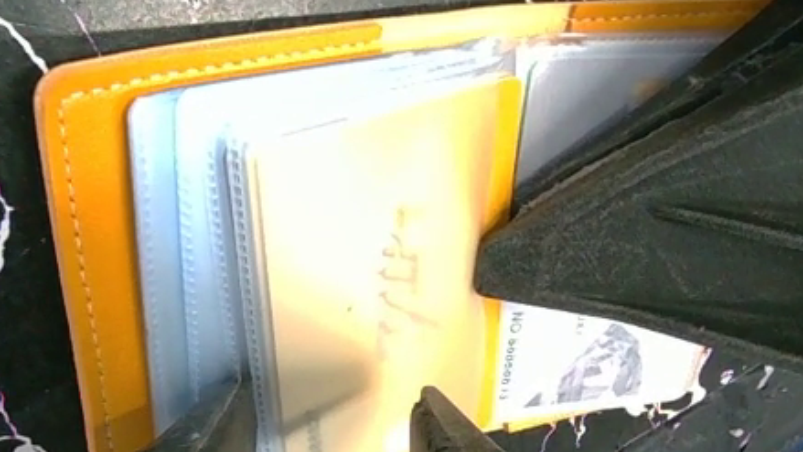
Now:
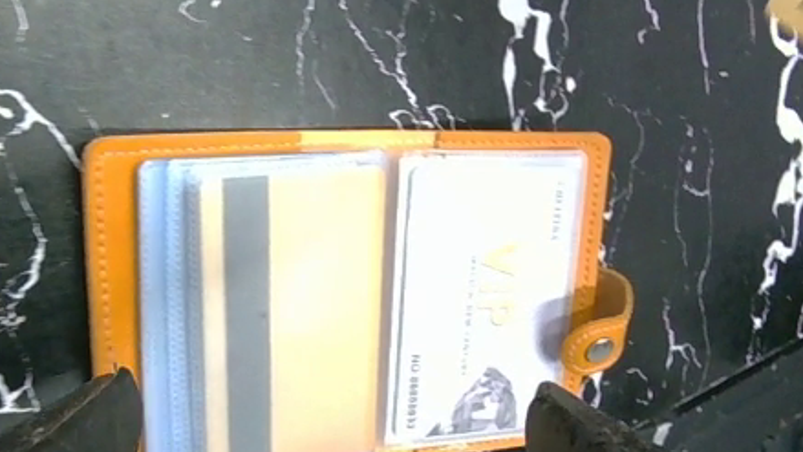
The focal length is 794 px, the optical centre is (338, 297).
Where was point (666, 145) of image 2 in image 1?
out of view
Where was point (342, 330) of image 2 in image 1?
[438, 310]
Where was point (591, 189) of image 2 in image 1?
hidden
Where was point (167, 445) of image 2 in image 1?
out of view
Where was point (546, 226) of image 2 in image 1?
hidden
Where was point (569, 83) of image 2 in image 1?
out of view
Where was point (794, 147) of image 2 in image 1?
out of view
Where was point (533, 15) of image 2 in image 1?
out of view
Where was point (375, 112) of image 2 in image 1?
out of view
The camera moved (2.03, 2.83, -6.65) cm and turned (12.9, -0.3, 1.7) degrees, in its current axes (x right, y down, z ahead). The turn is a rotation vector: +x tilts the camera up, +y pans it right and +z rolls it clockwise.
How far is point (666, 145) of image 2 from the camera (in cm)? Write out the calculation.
Same point in image 1: out of view, so can't triangulate
Estimated depth ~ 28.8 cm
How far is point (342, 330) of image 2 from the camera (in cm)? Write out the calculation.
Same point in image 1: (438, 310)
Lens distortion: small
With the camera's turn undone = (438, 310) rotated by (-12.9, 0.3, -1.7) degrees = (448, 489)
Shift in y = 489 - 330 = 159 px
Pixels from centre = 489 - 297 = 192 px
Depth = (focal length * move down - pixels from centre * move ahead) / shift = (794 * 2.83 - 192 * (-6.65)) / 159 = (2247.02 - (-1276.8)) / 159 = 3523.82 / 159 = 22.2 cm
